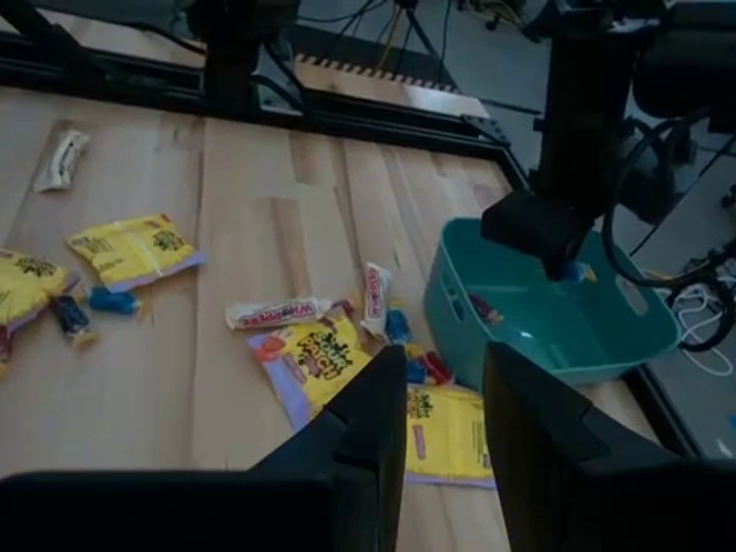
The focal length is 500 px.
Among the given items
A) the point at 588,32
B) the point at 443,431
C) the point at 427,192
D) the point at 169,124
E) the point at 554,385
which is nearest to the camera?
the point at 554,385

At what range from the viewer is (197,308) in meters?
0.388

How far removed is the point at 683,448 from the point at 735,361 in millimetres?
1961

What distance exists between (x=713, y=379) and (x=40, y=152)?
7.100ft

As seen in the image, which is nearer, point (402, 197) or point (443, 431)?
point (443, 431)

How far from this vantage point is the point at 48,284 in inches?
13.78

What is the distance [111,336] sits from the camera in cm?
35.2

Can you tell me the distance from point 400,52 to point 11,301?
2.879m

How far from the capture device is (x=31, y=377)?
31.7 centimetres

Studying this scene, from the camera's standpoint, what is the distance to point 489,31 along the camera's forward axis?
156.75 inches

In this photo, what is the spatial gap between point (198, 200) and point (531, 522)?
0.449 metres

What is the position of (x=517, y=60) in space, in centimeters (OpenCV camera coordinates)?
(111.9, -161.0, 368.8)

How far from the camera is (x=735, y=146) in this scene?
3.520 metres

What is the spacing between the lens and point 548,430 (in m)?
0.066

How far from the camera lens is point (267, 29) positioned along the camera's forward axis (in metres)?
0.506

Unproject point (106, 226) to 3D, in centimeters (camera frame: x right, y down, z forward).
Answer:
(-21.3, -4.1, 41.4)

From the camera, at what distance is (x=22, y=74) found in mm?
499

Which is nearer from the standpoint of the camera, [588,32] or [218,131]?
[588,32]

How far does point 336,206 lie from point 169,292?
0.649ft

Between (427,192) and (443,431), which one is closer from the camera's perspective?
(443,431)

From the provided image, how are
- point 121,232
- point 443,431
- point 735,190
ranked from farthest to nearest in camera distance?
point 735,190 → point 121,232 → point 443,431

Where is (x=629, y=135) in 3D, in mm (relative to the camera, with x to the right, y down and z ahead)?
(187, -101, 350)

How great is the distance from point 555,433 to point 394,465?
28 millimetres
